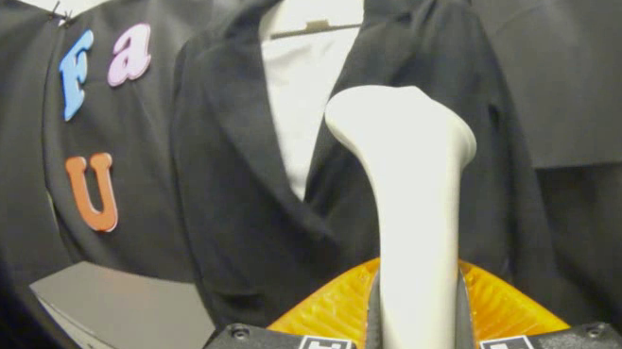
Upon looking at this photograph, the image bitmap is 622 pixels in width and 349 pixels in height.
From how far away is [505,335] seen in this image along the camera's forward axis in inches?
2.73

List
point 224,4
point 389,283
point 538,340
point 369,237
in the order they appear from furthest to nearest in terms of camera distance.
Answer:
1. point 224,4
2. point 369,237
3. point 389,283
4. point 538,340

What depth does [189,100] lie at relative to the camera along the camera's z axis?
29.4cm

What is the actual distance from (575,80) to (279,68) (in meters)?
0.486

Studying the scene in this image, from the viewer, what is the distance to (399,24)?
25.1 centimetres

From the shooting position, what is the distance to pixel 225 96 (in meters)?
0.268

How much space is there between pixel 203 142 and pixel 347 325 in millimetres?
237

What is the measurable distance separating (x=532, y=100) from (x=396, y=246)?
0.584 metres

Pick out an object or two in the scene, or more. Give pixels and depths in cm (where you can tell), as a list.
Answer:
- garment steamer (414, 249): 11.2 cm
- white hanger (316, 8)
- black jacket (469, 78)

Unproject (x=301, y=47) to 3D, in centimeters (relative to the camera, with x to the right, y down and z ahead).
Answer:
(-1.7, -13.4, 26.8)

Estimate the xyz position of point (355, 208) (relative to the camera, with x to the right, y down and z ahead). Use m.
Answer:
(0.035, 0.032, 0.242)

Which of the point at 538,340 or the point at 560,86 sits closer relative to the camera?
the point at 538,340

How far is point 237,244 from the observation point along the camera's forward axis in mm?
270

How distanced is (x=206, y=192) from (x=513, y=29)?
694 mm

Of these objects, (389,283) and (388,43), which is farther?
(388,43)

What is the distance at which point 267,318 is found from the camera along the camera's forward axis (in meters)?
0.268

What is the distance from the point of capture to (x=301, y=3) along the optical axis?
279 mm

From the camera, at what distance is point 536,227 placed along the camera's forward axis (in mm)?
208
